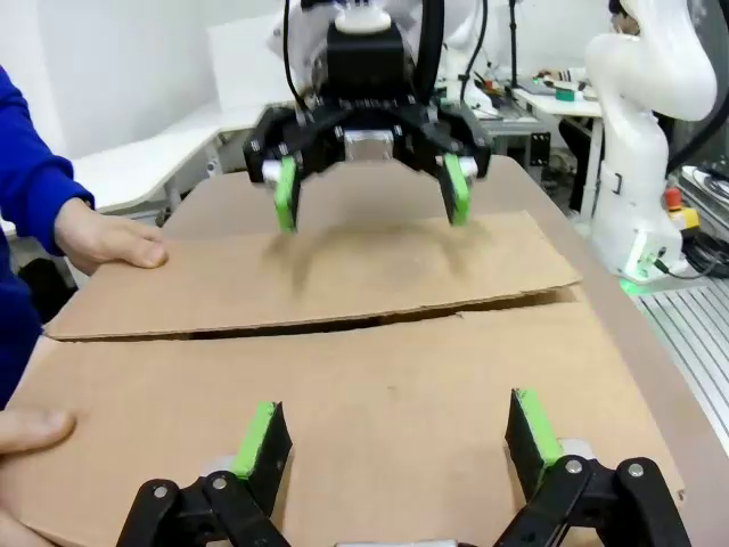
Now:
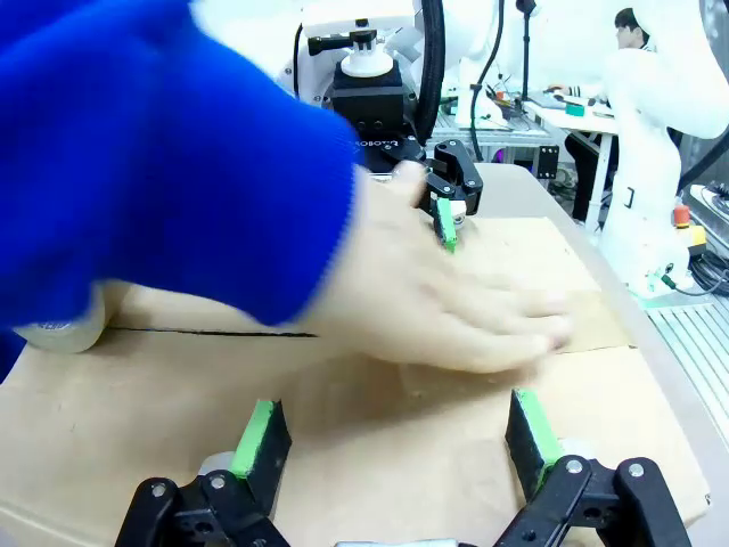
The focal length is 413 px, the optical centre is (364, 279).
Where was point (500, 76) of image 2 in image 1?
[489, 65]
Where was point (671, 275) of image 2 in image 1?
[664, 259]
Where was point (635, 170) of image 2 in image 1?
[621, 155]
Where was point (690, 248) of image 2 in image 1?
[683, 231]
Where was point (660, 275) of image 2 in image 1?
[652, 260]
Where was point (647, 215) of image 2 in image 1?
[636, 201]
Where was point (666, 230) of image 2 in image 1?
[657, 214]
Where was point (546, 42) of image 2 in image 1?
[534, 27]
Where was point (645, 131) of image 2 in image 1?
[629, 116]
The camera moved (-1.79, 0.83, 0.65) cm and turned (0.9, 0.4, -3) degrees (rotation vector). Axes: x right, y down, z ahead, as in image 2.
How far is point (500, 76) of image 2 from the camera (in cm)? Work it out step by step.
Same point in image 1: (489, 65)
Lens distortion: too large to triangulate
Depth by eye: about 211.0 cm
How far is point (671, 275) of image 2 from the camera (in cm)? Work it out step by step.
Same point in image 1: (664, 259)
Lens distortion: too large to triangulate
Depth by eye: about 58.3 cm
